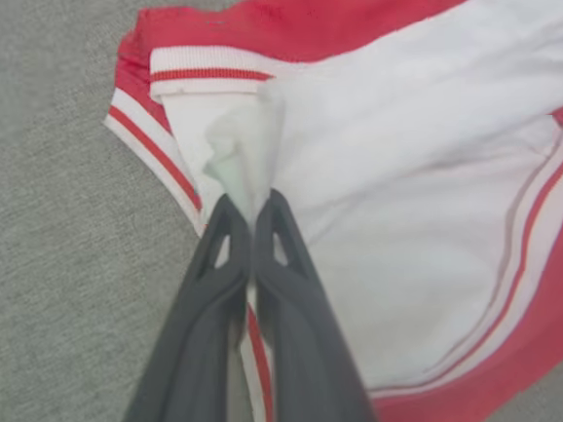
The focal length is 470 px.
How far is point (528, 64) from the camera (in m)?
0.18
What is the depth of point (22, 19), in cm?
20.0
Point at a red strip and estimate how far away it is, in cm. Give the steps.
Pixel: (182, 74)
Edge pixels: (151, 75), (270, 74)
Apparent size = sqrt((270 - 151)**2 + (75 - 74)**2) = 119 px
Real size ~ 4.5 cm
Depth = focal length * real size / apparent size = 470 * 4.5 / 119 = 17.8 cm
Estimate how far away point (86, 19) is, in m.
0.20
